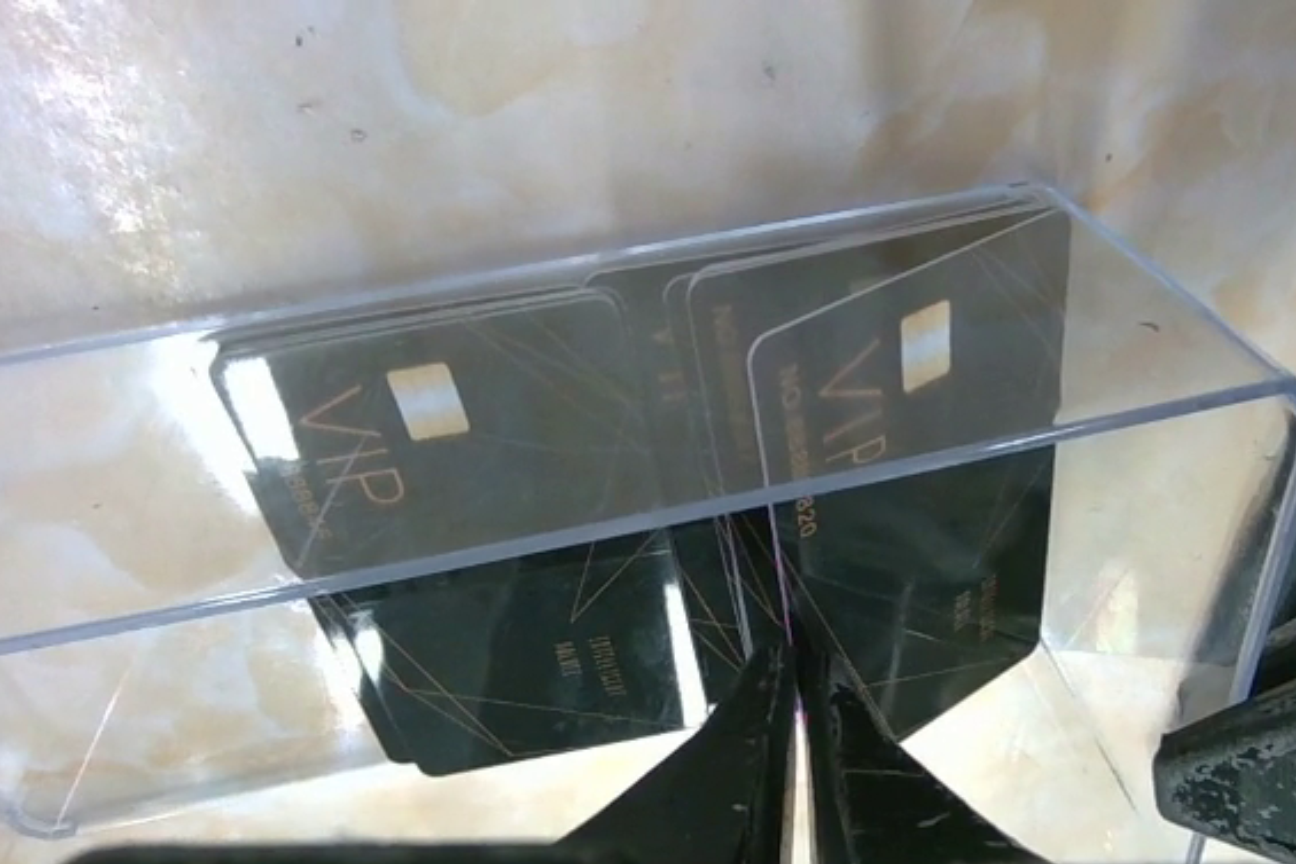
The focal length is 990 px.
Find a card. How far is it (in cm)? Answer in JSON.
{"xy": [446, 434], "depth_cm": 14.3}
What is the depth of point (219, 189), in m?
0.122
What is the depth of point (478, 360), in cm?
14.0
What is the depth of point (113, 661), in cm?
16.2
